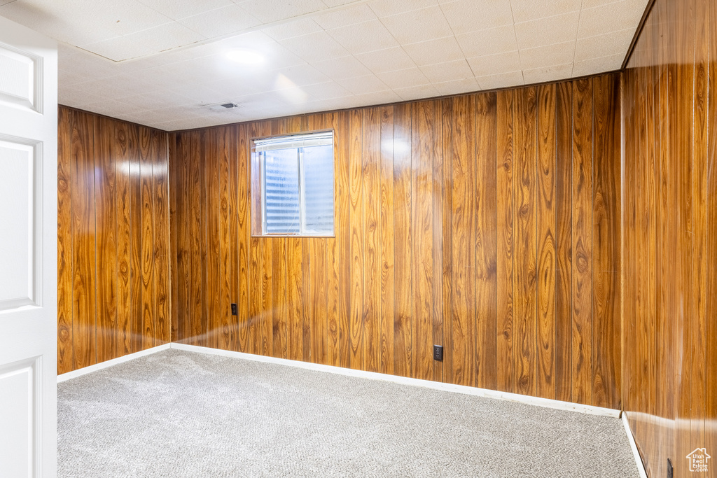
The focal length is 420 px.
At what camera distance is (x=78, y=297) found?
3488 millimetres

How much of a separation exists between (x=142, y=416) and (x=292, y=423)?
980 mm

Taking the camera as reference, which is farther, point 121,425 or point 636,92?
point 121,425

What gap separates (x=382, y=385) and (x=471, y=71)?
232 cm

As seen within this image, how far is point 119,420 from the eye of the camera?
8.71 ft

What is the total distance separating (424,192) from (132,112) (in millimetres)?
2529

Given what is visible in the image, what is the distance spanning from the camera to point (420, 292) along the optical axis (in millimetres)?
3266

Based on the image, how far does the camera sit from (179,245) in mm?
4320

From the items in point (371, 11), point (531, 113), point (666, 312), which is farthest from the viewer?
point (531, 113)

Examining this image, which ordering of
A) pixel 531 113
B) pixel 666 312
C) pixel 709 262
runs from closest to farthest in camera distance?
1. pixel 709 262
2. pixel 666 312
3. pixel 531 113

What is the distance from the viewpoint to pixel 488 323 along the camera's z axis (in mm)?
3061

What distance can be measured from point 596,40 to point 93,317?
4139mm

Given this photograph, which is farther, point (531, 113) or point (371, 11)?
point (531, 113)

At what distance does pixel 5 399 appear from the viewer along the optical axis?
1646mm

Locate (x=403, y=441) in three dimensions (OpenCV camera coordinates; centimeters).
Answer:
(26, 115, 240)

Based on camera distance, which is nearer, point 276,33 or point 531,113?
point 276,33

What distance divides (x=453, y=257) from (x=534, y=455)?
1376mm

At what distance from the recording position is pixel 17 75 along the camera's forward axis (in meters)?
1.67

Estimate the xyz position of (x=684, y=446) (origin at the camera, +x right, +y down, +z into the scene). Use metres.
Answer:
(1.07, 0.68, 1.40)

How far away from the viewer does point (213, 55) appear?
238 centimetres

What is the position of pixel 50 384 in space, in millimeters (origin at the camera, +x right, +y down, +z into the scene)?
(-1297, 612, 1785)

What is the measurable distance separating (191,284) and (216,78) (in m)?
2.25

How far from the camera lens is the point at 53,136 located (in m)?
1.82
